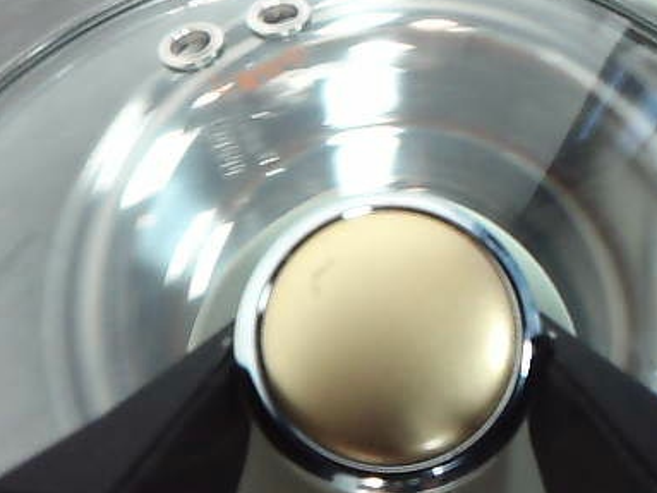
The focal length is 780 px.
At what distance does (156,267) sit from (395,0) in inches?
3.40

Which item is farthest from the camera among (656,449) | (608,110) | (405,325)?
(608,110)

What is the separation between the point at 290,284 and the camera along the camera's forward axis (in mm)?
109

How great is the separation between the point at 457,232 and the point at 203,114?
98 mm

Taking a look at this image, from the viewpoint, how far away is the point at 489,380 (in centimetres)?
10.2

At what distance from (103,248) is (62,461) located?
0.344 ft

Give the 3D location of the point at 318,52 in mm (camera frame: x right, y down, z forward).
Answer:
(-3, -48, 188)

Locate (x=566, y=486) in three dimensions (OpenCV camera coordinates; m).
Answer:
(0.032, 0.032, 0.106)

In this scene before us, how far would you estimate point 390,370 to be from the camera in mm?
104

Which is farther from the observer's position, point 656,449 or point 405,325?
point 405,325

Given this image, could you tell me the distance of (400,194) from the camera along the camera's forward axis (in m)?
0.114

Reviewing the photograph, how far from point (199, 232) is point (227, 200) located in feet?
0.033

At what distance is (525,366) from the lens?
0.114 metres

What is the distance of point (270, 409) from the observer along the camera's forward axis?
104mm

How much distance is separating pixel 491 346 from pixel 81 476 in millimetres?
51

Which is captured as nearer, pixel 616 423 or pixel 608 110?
pixel 616 423

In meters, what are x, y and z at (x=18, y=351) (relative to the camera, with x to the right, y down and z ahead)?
(-0.151, 0.050, 0.401)

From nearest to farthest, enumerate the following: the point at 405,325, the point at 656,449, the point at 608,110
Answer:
1. the point at 656,449
2. the point at 405,325
3. the point at 608,110

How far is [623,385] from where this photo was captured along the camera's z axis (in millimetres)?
101

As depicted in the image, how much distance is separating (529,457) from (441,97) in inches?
3.90

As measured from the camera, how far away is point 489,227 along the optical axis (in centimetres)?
11.1

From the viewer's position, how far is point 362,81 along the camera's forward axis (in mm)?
189

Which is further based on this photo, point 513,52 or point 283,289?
point 513,52
